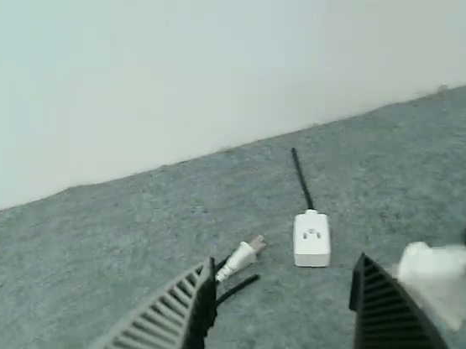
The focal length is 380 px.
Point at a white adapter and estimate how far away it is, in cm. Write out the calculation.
Position in the image: (311, 226)
Endpoints: (294, 238), (329, 238)
Apparent size = 329 - 294 = 35 px
True size: about 3.0 cm
Depth = focal length * true size / apparent size = 380 * 3.0 / 35 = 32.6 cm
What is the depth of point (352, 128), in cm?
48.8
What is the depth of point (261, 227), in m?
0.372
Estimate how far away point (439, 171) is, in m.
0.402
